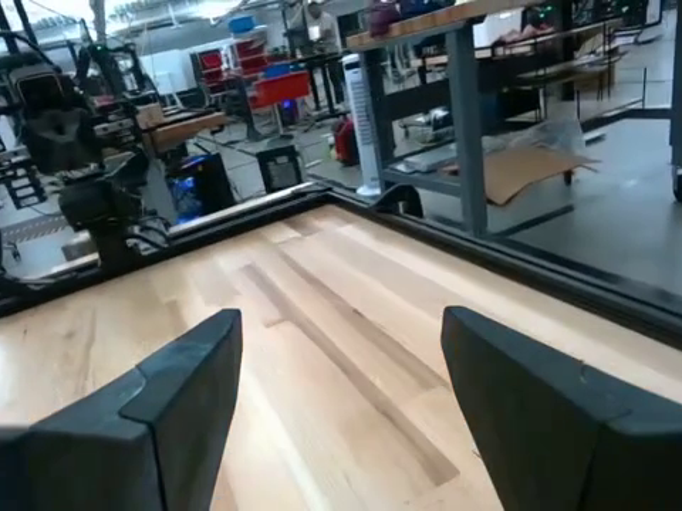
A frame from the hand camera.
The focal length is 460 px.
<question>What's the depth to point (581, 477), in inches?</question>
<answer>2.6 inches</answer>
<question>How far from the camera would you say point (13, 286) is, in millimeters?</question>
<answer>669 millimeters</answer>
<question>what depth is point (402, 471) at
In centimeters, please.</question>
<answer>29.3 centimeters</answer>
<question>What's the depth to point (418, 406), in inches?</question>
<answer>13.4 inches</answer>
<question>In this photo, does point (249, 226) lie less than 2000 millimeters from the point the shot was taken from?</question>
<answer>yes</answer>
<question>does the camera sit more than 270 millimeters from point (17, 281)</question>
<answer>yes</answer>
